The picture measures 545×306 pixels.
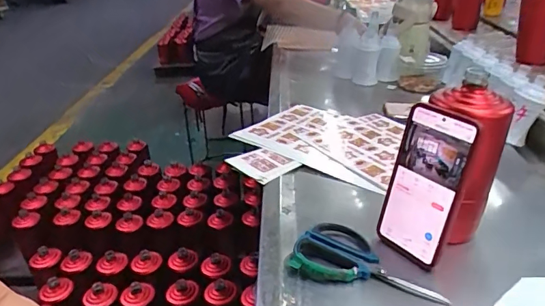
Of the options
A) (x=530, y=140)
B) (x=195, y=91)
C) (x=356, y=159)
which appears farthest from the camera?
(x=195, y=91)

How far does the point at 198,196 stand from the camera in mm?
1402

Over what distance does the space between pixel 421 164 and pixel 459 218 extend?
78 mm

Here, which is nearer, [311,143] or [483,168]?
[483,168]

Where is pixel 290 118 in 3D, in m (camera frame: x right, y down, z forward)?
(0.034, -0.065, 0.838)

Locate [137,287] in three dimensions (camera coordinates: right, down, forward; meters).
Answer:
(-0.314, 0.314, 1.028)

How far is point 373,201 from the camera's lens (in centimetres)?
62.7

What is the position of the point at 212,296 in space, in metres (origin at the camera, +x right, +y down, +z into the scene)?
(-0.142, 0.337, 1.039)

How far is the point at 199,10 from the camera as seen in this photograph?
1545mm

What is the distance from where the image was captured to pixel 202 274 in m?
1.088

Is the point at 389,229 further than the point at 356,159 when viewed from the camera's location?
No

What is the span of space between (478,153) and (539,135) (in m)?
0.432

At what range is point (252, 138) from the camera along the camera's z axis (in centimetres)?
76.5

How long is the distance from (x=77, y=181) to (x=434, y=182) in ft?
4.271

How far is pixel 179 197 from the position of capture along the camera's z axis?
1436 mm

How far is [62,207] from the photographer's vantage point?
1.359 metres

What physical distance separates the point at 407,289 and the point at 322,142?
0.350m

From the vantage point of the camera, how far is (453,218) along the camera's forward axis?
0.467m

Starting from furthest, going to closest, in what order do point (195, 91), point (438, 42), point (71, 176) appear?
point (195, 91) → point (71, 176) → point (438, 42)

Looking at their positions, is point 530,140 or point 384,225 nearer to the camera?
point 384,225

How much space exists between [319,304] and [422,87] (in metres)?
0.735

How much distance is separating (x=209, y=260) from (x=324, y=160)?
1.731 feet

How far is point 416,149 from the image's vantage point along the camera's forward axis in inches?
19.25
